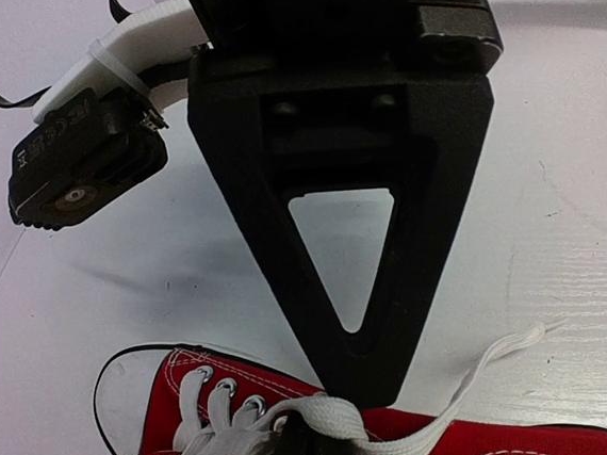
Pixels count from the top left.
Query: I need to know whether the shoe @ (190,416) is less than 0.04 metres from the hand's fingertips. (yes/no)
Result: no
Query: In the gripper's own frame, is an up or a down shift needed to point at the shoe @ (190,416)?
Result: down
